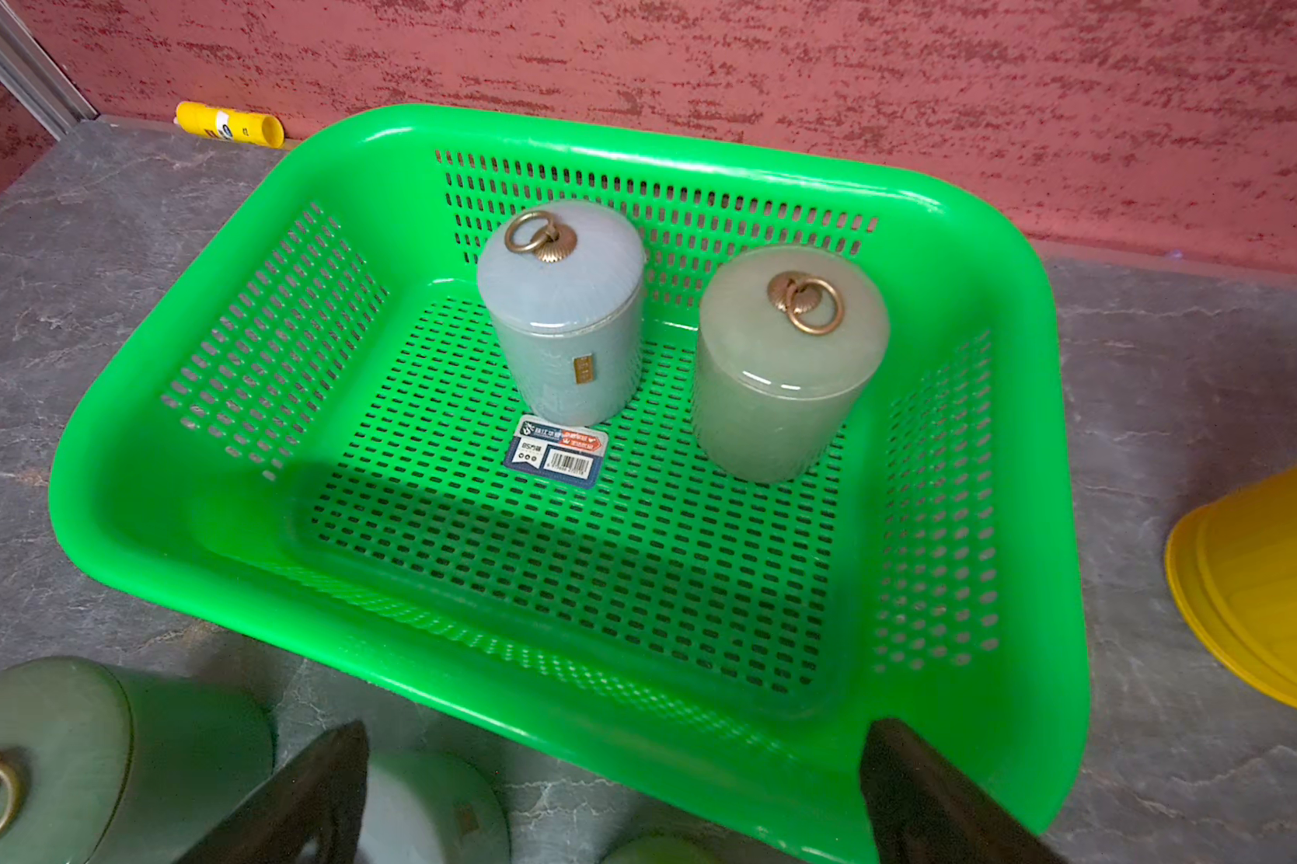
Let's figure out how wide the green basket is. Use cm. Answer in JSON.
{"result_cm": 26.4}
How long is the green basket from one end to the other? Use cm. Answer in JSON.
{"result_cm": 37.6}
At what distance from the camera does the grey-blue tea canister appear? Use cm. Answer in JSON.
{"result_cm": 23.1}
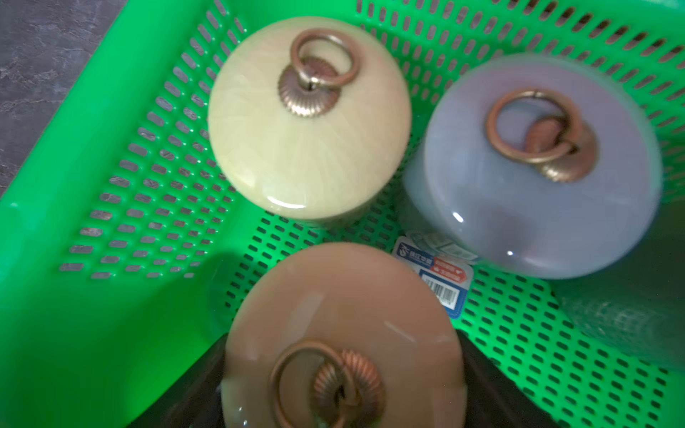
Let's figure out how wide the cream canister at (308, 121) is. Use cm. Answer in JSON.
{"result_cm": 7.6}
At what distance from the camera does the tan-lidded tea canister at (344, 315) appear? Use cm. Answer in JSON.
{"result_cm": 6.7}
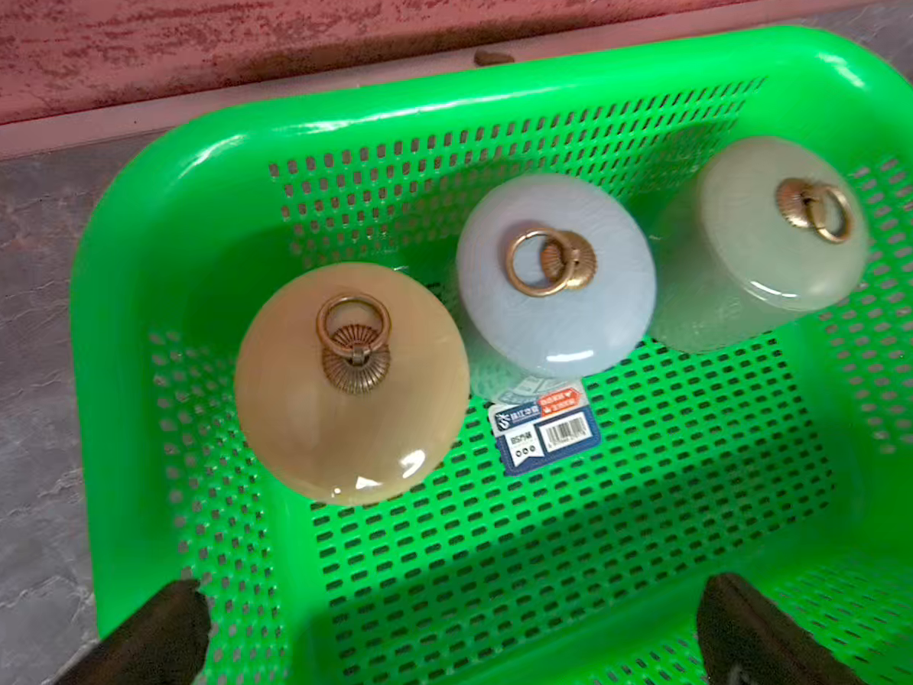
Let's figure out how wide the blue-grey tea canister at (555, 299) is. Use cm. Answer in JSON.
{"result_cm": 7.9}
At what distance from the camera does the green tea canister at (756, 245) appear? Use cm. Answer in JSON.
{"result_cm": 21.5}
